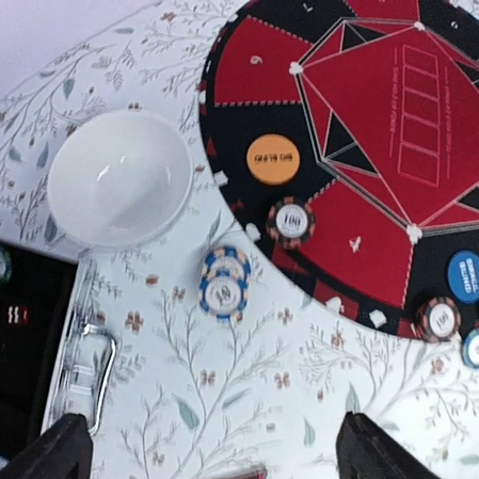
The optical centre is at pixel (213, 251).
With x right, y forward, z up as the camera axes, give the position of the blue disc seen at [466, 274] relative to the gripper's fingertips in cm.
(23.9, 19.3, 2.9)
